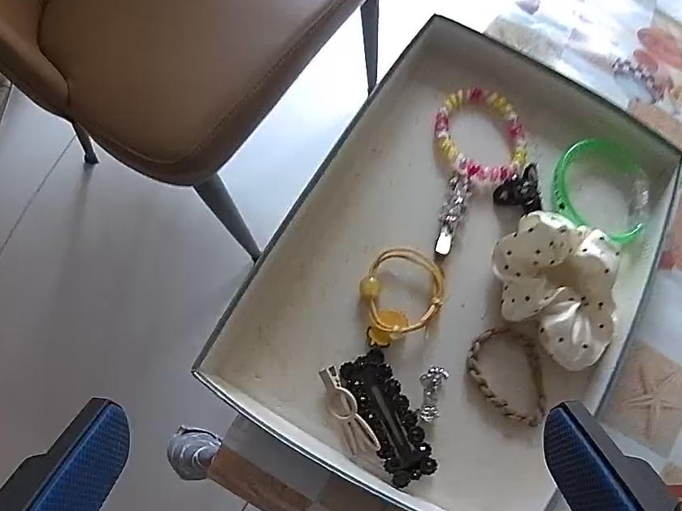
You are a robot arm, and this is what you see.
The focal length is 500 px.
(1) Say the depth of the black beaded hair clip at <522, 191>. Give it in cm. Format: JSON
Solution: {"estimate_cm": 29.9}
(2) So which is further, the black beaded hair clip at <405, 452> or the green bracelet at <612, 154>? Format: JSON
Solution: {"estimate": "green bracelet"}
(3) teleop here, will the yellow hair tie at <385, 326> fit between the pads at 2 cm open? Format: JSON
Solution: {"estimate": false}
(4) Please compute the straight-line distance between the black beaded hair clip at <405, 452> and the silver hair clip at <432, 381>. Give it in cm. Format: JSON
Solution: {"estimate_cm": 4.4}
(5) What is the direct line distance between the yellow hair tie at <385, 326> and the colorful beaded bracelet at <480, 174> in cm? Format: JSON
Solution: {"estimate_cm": 11.6}
